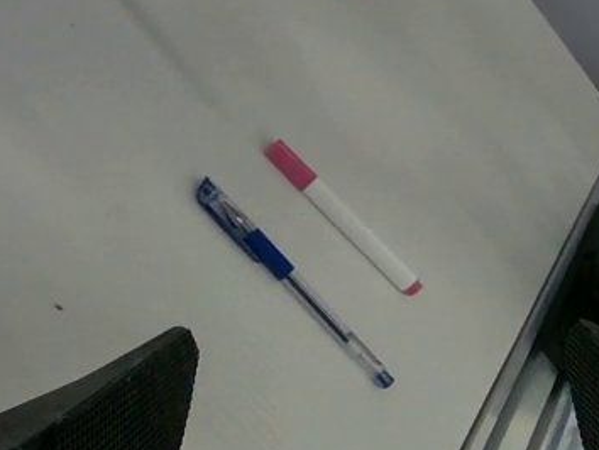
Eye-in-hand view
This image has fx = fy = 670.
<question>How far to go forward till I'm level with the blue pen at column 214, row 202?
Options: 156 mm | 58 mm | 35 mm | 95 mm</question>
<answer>156 mm</answer>
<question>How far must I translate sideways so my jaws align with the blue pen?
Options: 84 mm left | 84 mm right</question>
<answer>84 mm left</answer>
